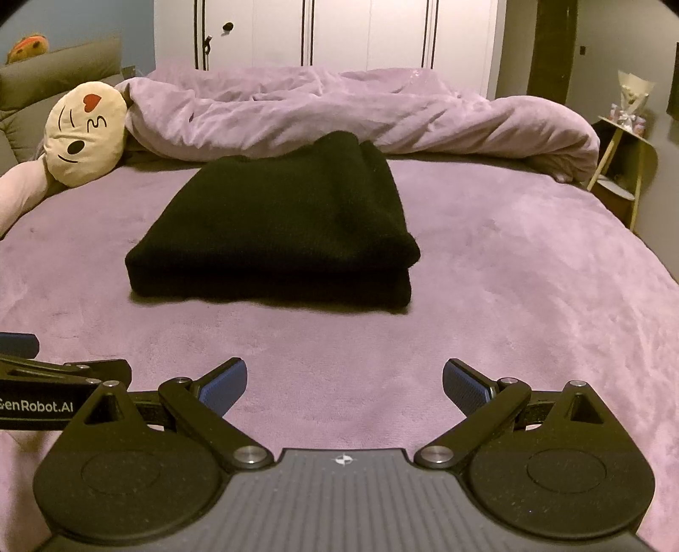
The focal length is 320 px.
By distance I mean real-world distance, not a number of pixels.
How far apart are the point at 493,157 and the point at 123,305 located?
77.0 centimetres

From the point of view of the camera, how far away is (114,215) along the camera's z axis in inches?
16.62

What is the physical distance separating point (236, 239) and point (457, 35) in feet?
7.076

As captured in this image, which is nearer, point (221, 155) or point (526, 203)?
point (526, 203)

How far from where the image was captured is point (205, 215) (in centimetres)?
28.2

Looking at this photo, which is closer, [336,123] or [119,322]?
[119,322]

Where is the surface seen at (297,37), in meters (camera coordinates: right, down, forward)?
(-0.318, -1.641, 1.616)

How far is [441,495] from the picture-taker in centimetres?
4.5

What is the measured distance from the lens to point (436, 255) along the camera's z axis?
343 mm

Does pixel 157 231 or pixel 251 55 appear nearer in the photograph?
pixel 157 231

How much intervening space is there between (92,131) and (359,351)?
835 mm

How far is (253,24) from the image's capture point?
1.544m

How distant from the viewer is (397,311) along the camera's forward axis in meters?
0.274

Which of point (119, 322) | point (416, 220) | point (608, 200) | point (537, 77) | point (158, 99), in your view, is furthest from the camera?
point (537, 77)

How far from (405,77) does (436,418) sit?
1275mm

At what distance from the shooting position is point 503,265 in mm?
329

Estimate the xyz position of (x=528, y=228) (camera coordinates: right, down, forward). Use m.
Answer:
(0.263, -0.080, 0.395)

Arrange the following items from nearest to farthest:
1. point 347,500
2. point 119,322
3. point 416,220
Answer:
point 347,500 < point 119,322 < point 416,220

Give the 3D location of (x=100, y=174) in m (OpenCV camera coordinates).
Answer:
(-0.623, -0.281, 0.591)

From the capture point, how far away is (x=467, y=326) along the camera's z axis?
0.261 m

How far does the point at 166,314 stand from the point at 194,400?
0.717ft

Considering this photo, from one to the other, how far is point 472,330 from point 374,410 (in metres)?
0.116

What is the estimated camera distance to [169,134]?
1.781ft
